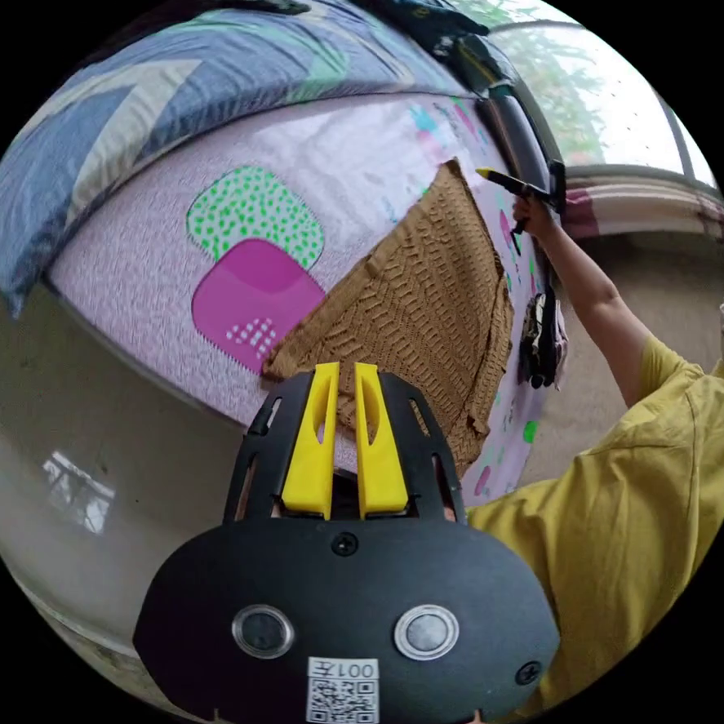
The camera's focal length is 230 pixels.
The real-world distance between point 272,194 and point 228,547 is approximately 32.0 centimeters.
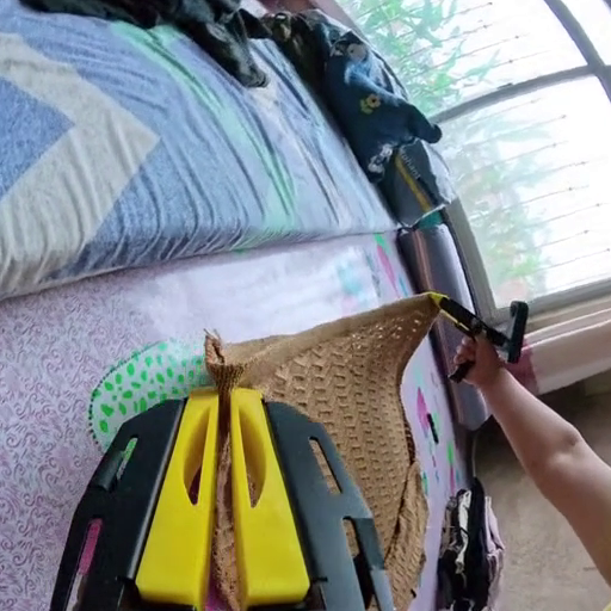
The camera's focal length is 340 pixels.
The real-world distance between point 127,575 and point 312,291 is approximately 54.7 centimeters.
